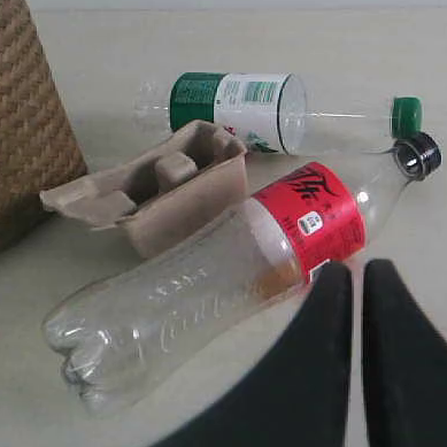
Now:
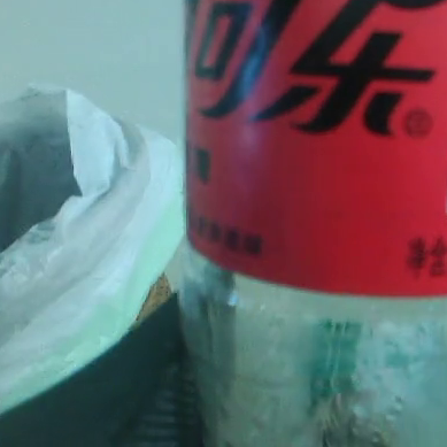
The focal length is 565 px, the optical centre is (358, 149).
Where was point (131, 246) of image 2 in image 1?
out of view
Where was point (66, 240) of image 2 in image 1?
out of view
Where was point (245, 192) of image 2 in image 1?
out of view
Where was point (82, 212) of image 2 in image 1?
out of view
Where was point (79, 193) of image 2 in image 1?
out of view
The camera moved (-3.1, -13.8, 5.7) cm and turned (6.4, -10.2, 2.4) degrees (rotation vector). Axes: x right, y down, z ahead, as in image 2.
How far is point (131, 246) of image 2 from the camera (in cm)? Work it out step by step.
Same point in image 1: out of view, so can't triangulate
Depth ≈ 30.1 cm
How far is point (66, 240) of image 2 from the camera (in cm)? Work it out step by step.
Same point in image 1: out of view, so can't triangulate
Depth ≈ 26.8 cm
